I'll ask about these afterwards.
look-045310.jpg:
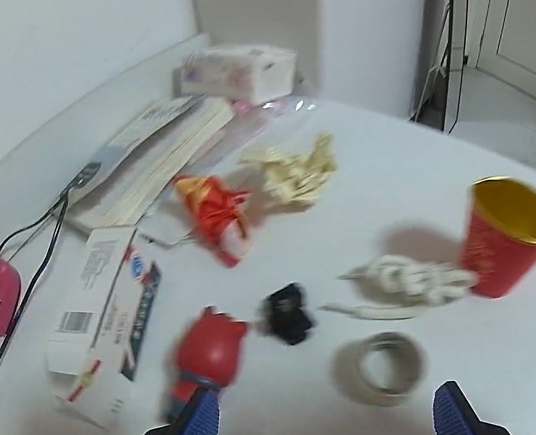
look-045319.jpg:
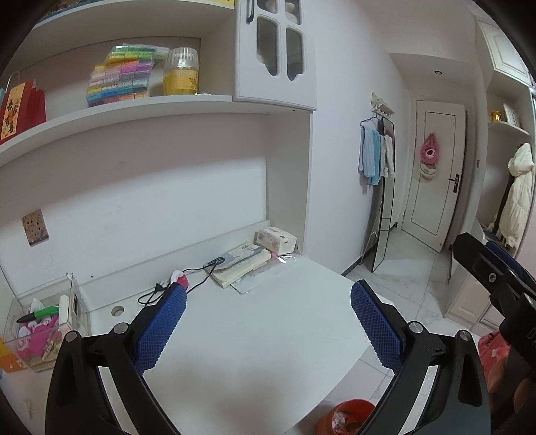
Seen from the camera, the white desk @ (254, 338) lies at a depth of 45.9cm.
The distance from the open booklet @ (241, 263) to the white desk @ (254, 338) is 28.0cm.
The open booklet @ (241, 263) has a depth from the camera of 68.5cm.
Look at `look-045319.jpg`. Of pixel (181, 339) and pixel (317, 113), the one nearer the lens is pixel (181, 339).
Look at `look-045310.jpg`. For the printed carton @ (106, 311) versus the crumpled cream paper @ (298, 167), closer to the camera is the printed carton.
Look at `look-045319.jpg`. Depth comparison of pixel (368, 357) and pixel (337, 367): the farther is pixel (368, 357).
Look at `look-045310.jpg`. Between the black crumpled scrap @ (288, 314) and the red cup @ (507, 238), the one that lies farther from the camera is the black crumpled scrap.
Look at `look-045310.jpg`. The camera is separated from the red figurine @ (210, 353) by 22.1cm.
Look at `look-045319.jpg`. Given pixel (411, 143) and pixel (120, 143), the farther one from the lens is pixel (411, 143).
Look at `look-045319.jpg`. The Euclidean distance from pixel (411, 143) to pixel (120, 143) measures 321.1cm.
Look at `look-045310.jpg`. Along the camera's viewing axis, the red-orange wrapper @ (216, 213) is 31.4cm out.
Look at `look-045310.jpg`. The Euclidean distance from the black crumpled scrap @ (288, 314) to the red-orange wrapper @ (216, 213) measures 10.8cm.
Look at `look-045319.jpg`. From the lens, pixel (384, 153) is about 134.2cm away.
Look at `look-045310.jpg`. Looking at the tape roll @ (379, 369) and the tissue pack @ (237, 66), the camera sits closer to the tape roll.
